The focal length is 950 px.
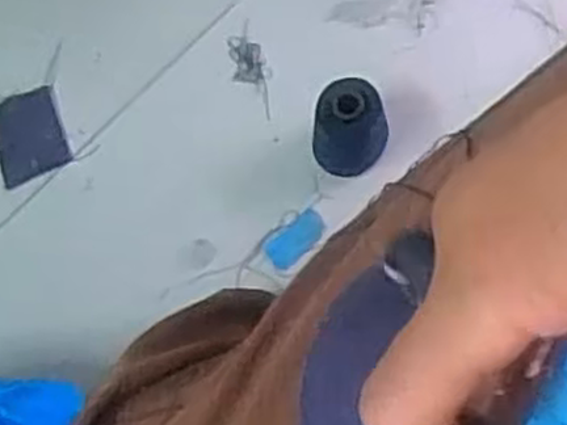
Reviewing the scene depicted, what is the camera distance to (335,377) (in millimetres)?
263

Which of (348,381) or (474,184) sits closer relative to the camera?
(474,184)

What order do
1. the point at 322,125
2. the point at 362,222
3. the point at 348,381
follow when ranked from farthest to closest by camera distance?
the point at 322,125 > the point at 362,222 > the point at 348,381

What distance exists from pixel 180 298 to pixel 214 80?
199 millimetres

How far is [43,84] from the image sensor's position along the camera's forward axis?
0.882 m

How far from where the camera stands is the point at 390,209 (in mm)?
364

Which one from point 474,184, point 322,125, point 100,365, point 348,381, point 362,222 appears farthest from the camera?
point 100,365

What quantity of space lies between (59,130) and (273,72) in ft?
0.654

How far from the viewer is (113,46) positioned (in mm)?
886

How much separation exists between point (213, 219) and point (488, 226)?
2.090 feet

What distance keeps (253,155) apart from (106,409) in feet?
1.574

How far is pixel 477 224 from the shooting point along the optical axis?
217 mm

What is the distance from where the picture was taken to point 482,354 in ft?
0.700

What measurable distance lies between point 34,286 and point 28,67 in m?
0.199

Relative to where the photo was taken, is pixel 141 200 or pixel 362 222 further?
pixel 141 200

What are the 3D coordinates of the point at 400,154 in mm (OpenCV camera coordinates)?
(103, -51, 831)

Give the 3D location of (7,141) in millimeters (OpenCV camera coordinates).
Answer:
(-248, -65, 876)

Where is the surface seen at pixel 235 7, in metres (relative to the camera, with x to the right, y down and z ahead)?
(-0.045, -0.191, 0.880)

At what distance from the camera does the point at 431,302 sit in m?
0.218

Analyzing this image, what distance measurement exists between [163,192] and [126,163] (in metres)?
0.044

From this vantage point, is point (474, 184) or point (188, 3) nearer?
point (474, 184)

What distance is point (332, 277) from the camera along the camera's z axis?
1.162 ft

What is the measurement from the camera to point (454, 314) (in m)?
0.213
